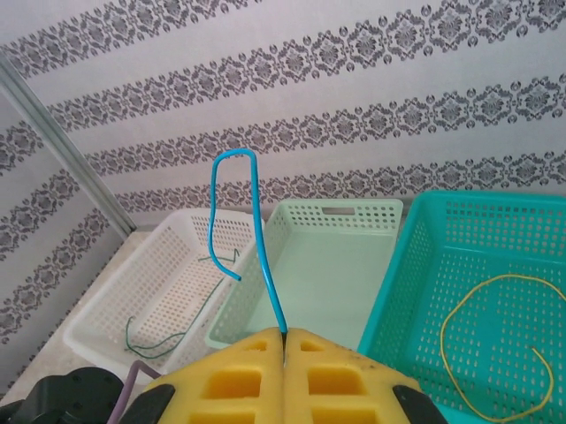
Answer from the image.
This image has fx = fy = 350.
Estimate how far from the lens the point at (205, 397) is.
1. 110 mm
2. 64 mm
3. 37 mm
2

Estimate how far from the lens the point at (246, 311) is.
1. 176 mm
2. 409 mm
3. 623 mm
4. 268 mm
3

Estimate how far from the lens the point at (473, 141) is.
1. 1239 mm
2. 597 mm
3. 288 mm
2

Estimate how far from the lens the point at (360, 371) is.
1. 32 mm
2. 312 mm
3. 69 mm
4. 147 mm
3

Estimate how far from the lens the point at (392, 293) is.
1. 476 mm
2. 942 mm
1

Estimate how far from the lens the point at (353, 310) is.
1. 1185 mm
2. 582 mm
2

